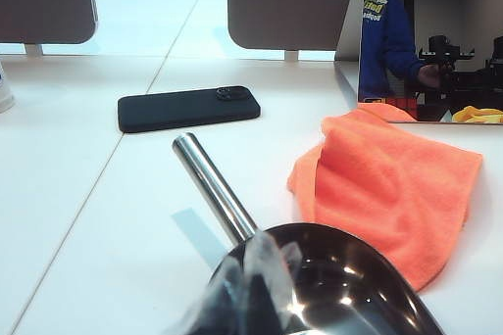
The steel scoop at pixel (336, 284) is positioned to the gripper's right.
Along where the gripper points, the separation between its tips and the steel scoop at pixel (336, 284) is 11.4 centimeters.
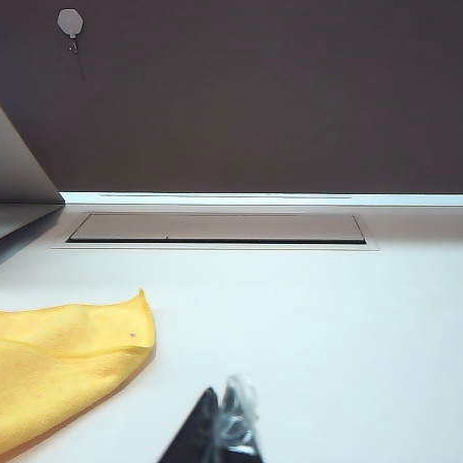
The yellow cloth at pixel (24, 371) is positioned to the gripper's left.
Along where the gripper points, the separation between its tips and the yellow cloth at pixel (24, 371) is 16.3 centimeters.
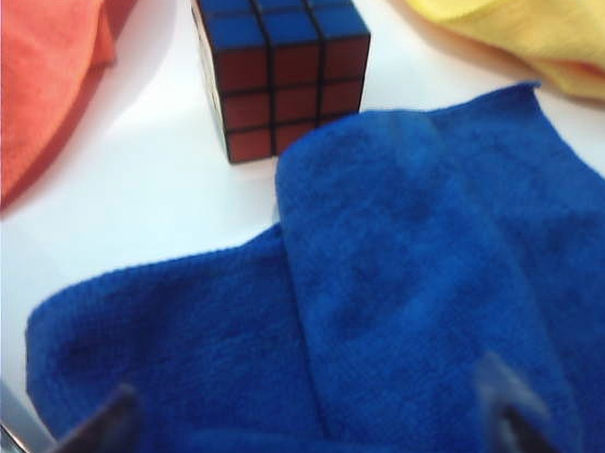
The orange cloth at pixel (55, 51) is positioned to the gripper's left.
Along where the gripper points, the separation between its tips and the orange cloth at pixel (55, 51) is 15.4 centimeters.
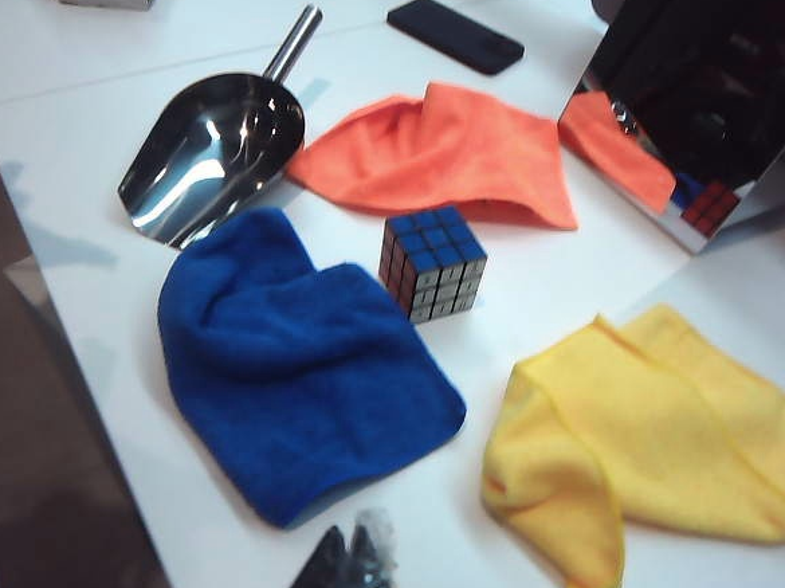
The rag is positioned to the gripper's left.
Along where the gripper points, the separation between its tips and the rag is 24.8 centimeters.
